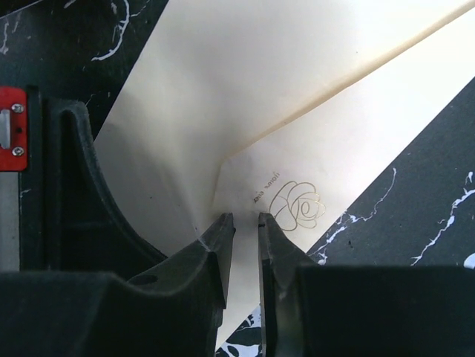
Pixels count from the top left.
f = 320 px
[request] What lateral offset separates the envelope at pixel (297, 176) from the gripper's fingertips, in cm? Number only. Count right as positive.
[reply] +2.5
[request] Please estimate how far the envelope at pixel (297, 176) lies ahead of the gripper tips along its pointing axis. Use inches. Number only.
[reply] 0.5
